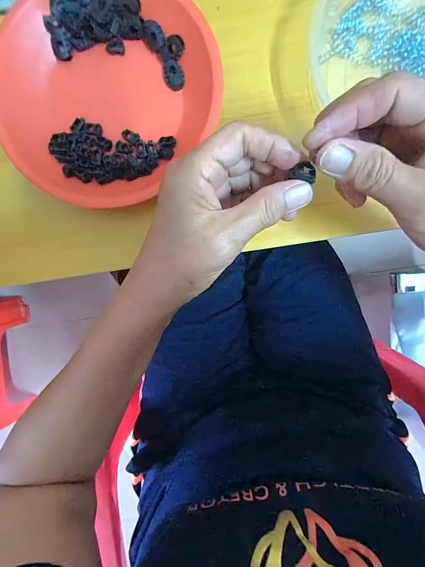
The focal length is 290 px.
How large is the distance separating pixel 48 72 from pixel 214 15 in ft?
0.522

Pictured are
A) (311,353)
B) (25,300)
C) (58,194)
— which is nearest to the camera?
(58,194)

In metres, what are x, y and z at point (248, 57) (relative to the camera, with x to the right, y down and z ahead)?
(0.033, -0.205, 0.260)

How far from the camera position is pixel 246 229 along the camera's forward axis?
0.168m

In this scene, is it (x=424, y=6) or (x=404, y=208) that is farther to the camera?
(x=424, y=6)

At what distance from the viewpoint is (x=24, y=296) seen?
814 millimetres

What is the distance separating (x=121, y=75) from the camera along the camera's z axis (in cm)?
26.5

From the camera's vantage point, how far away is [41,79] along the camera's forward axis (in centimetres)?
25.8

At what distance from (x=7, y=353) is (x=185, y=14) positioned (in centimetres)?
88.4

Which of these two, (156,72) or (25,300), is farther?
(25,300)

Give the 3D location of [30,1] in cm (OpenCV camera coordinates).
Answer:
(-15.3, -23.5, 23.9)

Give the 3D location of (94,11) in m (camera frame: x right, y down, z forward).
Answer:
(-0.100, -0.229, 0.241)

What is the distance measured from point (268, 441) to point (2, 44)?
468 mm

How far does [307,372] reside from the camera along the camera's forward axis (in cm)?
38.8

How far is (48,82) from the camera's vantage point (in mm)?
260

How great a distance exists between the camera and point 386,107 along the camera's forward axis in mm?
144

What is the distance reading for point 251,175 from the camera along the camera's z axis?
0.205 meters

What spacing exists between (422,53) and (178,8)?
0.213 meters

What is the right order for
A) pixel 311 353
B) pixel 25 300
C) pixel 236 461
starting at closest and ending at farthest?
pixel 236 461 < pixel 311 353 < pixel 25 300

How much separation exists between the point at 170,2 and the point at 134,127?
0.101m

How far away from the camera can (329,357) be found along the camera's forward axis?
0.394 m

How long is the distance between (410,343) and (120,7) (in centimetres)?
63.9

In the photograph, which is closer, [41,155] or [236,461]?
[41,155]
